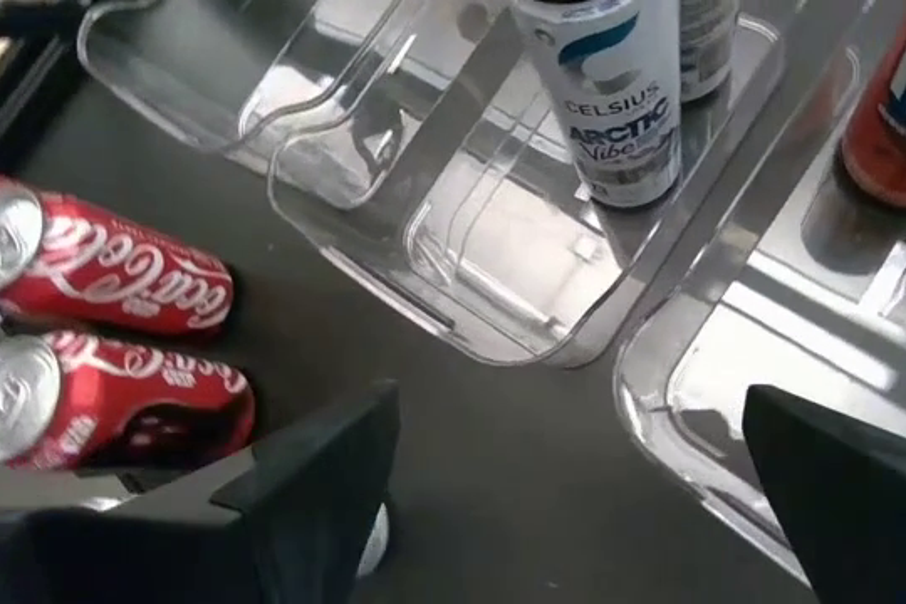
The red soda can at (x=96, y=403) doesn't move. Which way, right or left, does the white-labelled can at (x=697, y=67) need to travel in the image to reach it?
left
To land on the white-labelled can at (x=697, y=67), should the red soda can at (x=96, y=403) move up or down on screen?
up
